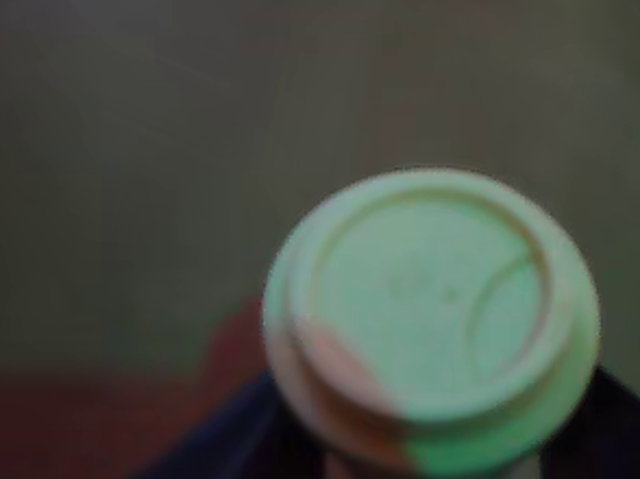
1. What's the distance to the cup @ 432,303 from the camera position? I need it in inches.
3.6 in
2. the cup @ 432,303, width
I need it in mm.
30 mm
